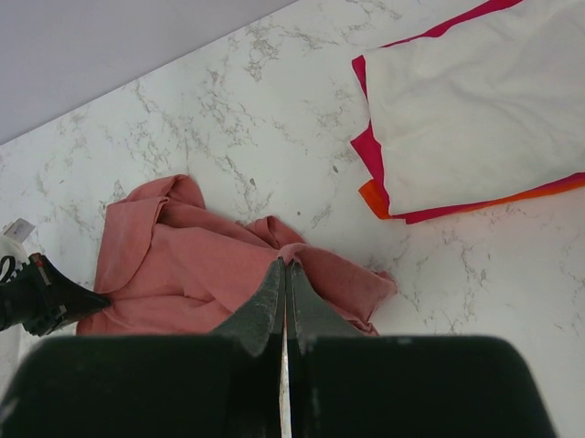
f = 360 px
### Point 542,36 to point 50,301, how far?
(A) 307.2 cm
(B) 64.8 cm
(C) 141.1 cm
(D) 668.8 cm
(B)

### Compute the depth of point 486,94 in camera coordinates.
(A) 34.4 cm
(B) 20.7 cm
(A)

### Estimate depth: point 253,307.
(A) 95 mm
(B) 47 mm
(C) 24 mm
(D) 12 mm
(A)

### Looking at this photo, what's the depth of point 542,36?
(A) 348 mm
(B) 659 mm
(A)

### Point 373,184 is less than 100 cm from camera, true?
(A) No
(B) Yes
(B)

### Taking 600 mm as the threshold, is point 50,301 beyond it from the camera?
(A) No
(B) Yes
(A)

